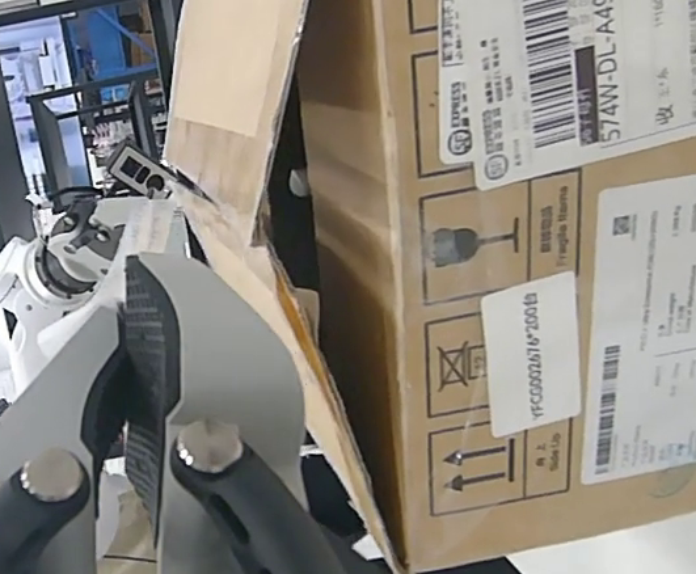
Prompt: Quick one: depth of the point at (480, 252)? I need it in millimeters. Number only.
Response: 202

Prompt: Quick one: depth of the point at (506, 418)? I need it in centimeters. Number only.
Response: 22.5

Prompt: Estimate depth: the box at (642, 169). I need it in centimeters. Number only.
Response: 21.1

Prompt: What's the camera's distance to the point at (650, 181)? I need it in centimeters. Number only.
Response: 21.3

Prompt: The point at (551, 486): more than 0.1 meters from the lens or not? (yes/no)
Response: Yes

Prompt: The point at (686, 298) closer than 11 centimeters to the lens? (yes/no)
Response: No

